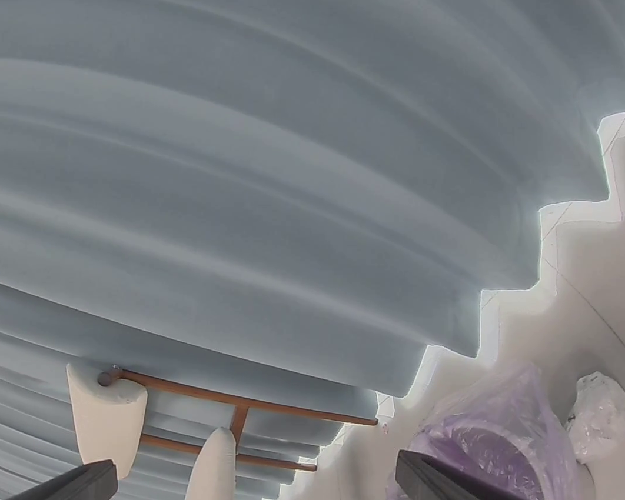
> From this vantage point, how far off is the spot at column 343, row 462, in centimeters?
78.1 centimeters
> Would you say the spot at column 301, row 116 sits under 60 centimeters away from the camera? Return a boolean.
True
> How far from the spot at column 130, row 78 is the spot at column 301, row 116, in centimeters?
18.9 centimeters
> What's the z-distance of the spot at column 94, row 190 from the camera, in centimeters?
35.1 centimeters
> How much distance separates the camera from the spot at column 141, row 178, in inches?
15.2 inches
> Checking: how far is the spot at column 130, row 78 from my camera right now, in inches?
10.9 inches
